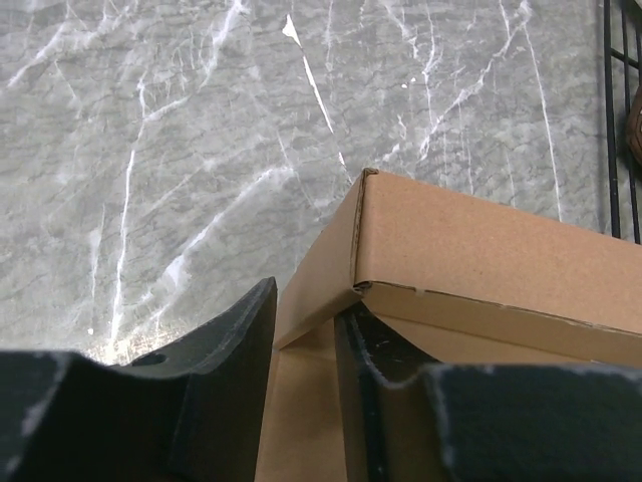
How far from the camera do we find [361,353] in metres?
0.08

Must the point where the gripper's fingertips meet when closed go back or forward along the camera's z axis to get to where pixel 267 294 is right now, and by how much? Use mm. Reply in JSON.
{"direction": "back", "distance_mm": 23}

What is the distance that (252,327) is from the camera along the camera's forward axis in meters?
0.10

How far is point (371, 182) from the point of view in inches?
3.61

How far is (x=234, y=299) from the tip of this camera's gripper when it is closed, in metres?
0.07

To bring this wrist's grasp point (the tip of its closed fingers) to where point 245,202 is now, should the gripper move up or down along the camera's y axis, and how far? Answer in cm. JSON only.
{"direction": "up", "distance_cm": 4.1}

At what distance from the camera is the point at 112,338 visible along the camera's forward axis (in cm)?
18.6

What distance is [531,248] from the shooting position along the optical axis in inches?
3.76

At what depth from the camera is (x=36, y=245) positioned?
0.19m

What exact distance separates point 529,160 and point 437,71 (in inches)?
3.80

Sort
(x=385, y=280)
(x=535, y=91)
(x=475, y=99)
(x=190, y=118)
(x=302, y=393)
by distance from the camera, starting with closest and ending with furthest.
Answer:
(x=385, y=280), (x=302, y=393), (x=190, y=118), (x=475, y=99), (x=535, y=91)

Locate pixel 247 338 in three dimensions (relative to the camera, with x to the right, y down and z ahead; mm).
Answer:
(-17, 22, 91)

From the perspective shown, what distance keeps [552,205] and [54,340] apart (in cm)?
32.0

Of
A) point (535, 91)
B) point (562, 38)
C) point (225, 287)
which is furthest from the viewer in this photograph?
point (562, 38)

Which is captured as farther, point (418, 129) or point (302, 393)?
point (418, 129)

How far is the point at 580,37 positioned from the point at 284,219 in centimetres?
34.5

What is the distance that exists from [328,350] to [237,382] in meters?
0.12

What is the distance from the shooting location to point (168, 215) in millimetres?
212

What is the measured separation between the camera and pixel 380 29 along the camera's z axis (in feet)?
0.98

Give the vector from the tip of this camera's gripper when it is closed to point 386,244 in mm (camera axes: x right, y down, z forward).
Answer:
(20, -17, -63)

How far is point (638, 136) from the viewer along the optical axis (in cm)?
29.3

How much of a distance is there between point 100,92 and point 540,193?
299 millimetres

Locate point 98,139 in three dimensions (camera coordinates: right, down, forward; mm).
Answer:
(-122, -58, 216)

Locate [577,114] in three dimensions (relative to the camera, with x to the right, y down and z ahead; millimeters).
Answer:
(216, -108, 325)

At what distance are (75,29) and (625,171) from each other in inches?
16.20

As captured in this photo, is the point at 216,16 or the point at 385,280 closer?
the point at 385,280

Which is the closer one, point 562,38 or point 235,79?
point 235,79
